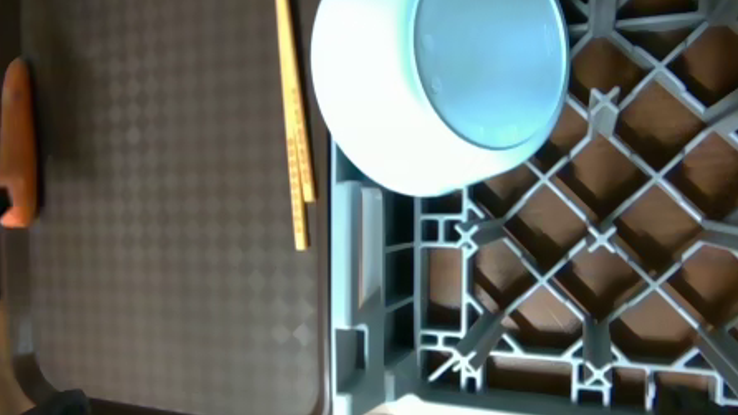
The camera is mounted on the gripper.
The distance separating the white bowl at pixel x=444, y=57 and the spot at pixel x=522, y=366 is roughly 18.6 centimeters.
In this photo, of the spot at pixel x=15, y=202 and the spot at pixel x=522, y=366, the more distant one is the spot at pixel x=15, y=202.
The spot at pixel x=15, y=202 and the spot at pixel x=47, y=321 sit about 10.1 centimeters from each other.
